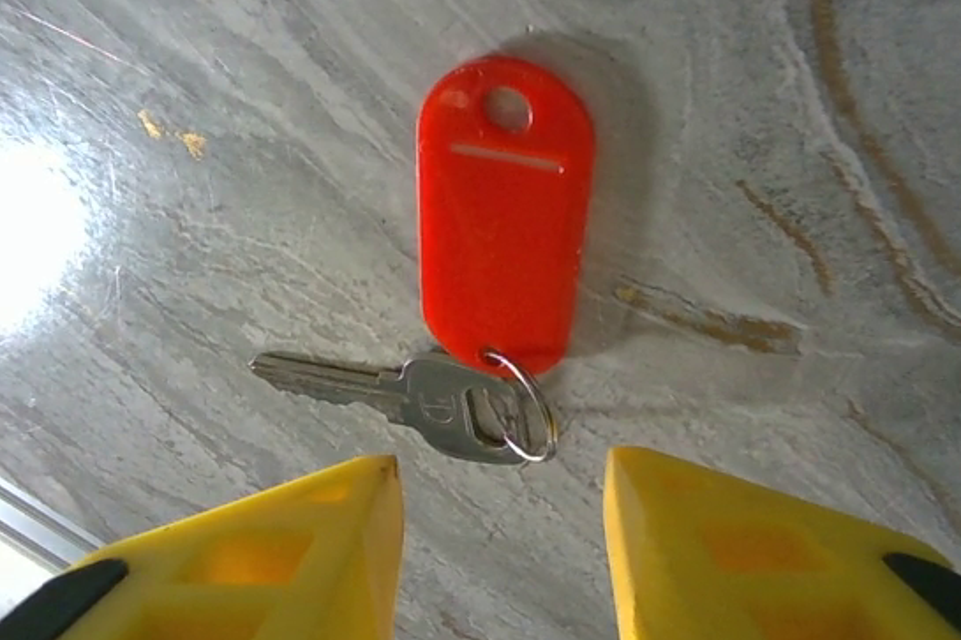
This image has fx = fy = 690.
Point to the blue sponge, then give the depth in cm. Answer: Not in frame.
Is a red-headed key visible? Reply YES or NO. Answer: YES.
